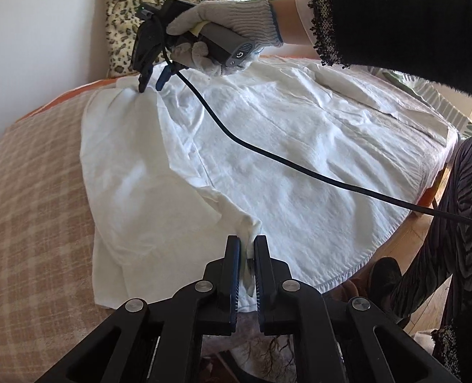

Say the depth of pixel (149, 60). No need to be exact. 28cm
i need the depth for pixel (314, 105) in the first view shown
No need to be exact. 34cm
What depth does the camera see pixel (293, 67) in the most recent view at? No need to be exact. 44cm
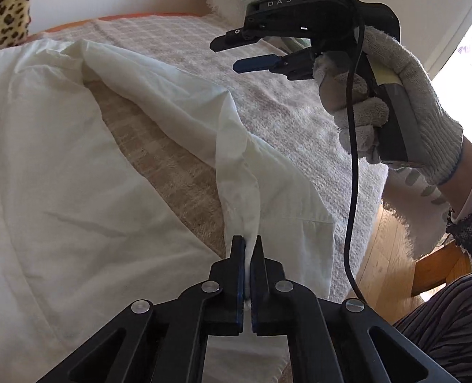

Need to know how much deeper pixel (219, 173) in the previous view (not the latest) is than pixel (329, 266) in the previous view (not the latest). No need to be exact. 7cm
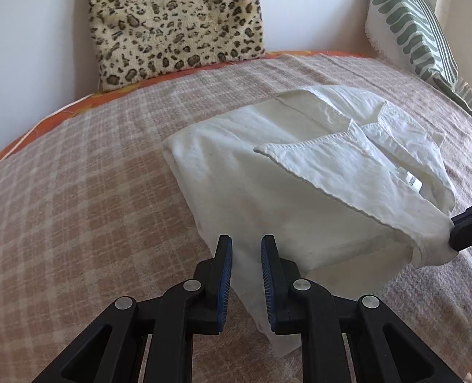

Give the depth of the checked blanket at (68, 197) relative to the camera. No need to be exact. 19cm
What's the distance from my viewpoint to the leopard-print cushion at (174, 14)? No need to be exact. 33cm
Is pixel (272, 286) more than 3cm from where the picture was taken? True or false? True
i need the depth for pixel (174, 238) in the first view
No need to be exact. 15cm
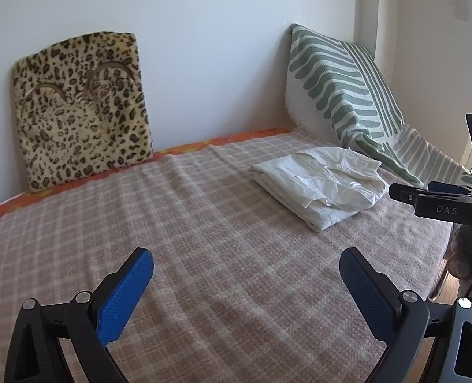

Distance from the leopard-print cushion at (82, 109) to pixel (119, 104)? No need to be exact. 10cm
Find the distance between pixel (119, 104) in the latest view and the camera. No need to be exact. 45cm
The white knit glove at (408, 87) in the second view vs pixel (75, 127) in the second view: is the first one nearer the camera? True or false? True
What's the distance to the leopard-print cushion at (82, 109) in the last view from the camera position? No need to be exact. 42cm
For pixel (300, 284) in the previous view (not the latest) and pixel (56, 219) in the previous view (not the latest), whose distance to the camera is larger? Pixel (56, 219) in the previous view (not the latest)
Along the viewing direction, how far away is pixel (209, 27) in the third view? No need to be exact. 37cm
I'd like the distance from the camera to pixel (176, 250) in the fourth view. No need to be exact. 30cm
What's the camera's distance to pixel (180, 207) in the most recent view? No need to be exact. 38cm
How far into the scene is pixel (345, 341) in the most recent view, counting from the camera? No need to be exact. 19cm
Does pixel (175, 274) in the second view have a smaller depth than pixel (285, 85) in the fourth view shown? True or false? True
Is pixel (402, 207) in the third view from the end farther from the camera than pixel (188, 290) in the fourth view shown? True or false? True
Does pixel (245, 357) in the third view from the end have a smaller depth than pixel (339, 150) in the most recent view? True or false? True
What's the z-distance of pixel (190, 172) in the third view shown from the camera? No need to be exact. 15cm
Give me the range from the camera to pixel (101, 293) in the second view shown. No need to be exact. 10cm
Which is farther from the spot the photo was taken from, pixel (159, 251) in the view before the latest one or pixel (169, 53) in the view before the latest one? Pixel (169, 53) in the view before the latest one
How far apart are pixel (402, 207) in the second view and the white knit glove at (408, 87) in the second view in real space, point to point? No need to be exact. 43cm
